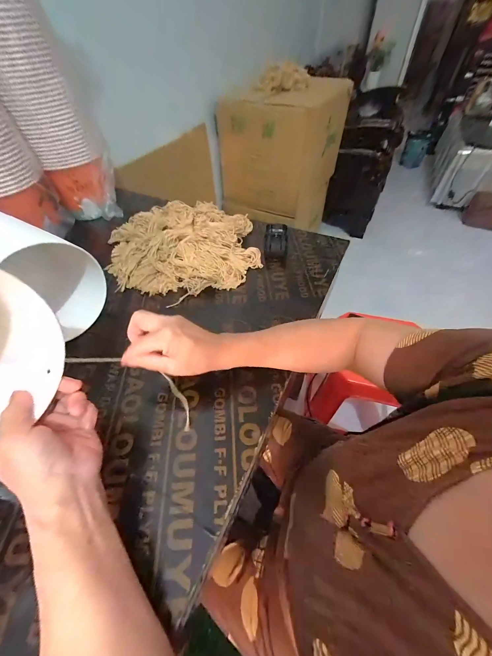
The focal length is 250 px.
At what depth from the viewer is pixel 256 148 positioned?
1.314m

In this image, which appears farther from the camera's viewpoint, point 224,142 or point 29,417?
point 224,142

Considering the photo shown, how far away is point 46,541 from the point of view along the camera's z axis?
198mm

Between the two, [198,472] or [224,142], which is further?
[224,142]

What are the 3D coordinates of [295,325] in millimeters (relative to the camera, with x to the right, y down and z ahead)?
(74, -4, 381)

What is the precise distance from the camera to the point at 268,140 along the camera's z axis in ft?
4.268

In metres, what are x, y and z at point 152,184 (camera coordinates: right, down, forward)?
(-0.505, -0.773, 1.365)

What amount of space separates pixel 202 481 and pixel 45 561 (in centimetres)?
14.5

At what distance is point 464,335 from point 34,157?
0.789 metres

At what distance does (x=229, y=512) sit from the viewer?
0.912ft

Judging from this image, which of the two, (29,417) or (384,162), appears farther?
(384,162)

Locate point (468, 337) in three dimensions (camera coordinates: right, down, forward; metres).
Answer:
(0.238, 0.010, 0.270)

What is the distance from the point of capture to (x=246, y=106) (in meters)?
1.075

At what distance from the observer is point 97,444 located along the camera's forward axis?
258 mm

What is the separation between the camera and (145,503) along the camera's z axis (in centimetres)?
28.6

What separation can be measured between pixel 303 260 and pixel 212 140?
37.73 inches

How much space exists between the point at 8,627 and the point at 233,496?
22.4 cm

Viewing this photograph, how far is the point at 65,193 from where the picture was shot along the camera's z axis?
0.621 meters

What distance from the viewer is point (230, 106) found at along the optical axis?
3.410 feet

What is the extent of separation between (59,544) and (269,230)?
60.6cm

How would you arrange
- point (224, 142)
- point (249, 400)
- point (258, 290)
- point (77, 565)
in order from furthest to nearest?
point (224, 142) → point (258, 290) → point (249, 400) → point (77, 565)

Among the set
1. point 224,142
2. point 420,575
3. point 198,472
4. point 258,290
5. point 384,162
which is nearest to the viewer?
point 420,575

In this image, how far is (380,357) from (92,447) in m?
0.355
